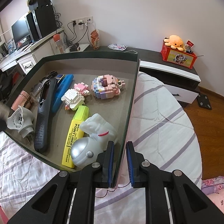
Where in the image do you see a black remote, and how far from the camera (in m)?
(43, 117), 0.160 m

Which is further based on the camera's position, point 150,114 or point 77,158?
point 150,114

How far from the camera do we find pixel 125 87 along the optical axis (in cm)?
21.4

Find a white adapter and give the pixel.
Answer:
[20, 120]

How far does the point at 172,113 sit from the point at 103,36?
1.127 meters

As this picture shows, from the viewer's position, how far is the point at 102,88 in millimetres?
186

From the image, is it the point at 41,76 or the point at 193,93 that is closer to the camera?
the point at 41,76

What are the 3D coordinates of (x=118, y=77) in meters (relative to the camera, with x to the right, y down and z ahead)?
(0.013, -0.078, 0.234)

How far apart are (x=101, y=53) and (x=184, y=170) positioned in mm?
280

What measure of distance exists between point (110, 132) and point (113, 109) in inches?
2.67

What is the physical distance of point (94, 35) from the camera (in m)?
0.852

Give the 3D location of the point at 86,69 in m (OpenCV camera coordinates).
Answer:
(-0.065, -0.109, 0.251)

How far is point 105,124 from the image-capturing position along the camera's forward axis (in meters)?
0.129

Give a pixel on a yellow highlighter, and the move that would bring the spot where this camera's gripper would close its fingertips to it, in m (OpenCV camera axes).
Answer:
(73,136), offset (-0.067, -0.008, 0.024)

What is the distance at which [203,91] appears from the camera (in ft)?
3.643

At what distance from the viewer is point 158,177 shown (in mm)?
58

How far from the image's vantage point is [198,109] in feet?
3.211

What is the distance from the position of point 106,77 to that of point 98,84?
0.024 meters

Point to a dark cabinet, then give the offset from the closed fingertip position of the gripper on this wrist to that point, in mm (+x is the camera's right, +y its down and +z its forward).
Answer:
(169, 69), offset (468, -415, 628)

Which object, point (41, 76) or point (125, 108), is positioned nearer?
point (125, 108)

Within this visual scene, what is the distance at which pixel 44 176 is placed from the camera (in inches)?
5.12

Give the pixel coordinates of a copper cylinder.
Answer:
[22, 100]

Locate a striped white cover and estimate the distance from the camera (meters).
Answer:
(163, 120), 0.169 meters
